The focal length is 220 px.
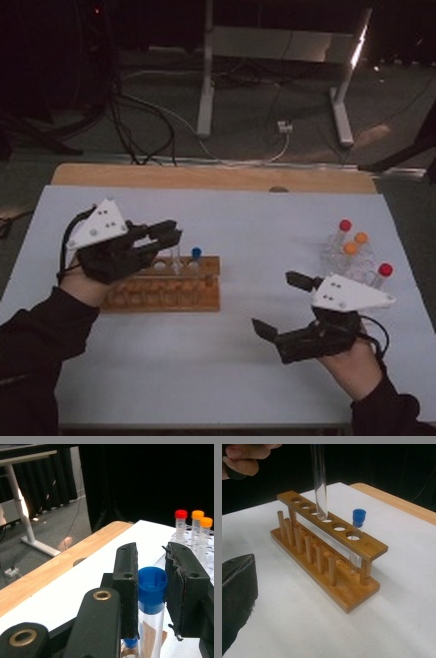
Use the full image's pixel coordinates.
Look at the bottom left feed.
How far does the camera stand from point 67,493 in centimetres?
260.2

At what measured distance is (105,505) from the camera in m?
1.602

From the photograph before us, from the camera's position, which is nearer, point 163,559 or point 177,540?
point 177,540

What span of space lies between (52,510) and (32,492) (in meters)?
0.345

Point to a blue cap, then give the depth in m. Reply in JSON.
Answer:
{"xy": [152, 584], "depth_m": 0.092}

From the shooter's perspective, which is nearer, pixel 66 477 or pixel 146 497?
pixel 146 497

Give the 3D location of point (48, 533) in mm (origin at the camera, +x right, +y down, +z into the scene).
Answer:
(-531, -161, 2072)

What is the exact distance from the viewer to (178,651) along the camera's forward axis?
0.967 feet

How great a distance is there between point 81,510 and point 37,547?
33.68 inches

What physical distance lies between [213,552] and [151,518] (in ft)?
3.064

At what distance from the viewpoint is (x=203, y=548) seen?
0.393 meters

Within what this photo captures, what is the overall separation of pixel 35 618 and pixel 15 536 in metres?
1.858

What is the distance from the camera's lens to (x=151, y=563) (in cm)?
47.9

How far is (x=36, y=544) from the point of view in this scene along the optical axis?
6.029ft

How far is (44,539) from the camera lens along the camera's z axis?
6.522ft

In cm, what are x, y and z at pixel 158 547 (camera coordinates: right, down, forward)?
(13.0, -0.9, 53.5)

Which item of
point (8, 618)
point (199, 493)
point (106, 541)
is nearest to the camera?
point (8, 618)

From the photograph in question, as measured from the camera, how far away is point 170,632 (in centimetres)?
32.3
